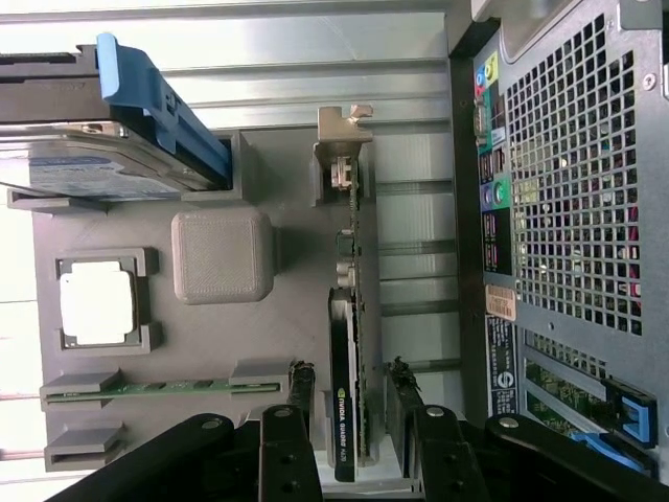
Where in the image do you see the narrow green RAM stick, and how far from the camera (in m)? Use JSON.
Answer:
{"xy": [167, 388], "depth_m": 0.245}

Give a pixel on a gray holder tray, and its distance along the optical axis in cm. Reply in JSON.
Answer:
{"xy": [287, 335], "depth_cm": 26.6}

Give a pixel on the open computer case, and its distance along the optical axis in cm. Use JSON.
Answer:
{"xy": [564, 188], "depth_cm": 17.1}

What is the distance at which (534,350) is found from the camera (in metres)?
0.226

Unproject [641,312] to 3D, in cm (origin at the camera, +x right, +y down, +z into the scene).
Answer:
(9.9, 1.8, 13.2)

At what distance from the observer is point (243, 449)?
0.095m

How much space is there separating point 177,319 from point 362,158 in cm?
15.7

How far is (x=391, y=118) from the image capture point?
0.270 meters

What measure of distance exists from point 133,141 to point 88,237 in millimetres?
160

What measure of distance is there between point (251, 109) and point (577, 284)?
212mm

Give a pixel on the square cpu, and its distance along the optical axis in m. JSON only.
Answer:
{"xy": [97, 303], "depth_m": 0.244}

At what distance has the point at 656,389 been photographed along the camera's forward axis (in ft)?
0.417

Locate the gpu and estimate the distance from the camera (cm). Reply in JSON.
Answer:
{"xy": [350, 345], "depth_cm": 19.1}

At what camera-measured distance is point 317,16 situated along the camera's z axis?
10.47 inches

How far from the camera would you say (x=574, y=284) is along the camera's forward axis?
0.167 meters

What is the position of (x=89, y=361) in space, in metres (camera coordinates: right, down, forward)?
(-0.155, 0.067, 0.258)

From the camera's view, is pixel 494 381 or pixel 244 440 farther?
pixel 494 381

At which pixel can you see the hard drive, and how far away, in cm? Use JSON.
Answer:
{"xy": [93, 167], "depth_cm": 15.9}

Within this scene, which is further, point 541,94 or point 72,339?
point 72,339

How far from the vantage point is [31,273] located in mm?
264

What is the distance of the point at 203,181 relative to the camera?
204 mm

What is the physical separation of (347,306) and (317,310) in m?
0.075

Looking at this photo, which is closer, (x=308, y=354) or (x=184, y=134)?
(x=184, y=134)
